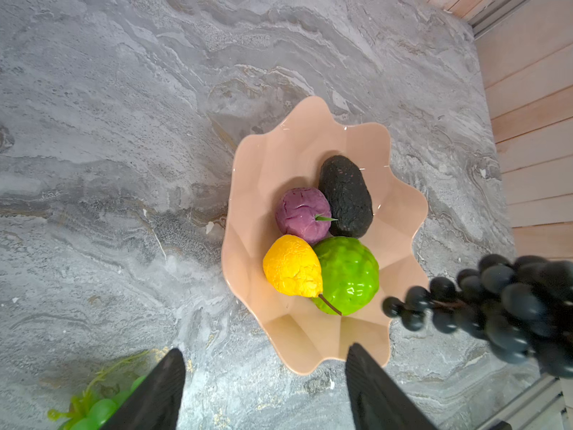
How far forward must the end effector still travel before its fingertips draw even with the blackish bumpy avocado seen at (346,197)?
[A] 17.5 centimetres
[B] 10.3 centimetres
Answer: A
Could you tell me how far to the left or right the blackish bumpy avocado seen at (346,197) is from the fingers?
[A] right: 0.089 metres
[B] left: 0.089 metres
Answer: A
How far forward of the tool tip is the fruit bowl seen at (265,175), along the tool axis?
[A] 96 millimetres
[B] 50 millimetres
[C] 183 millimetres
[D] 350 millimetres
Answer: C
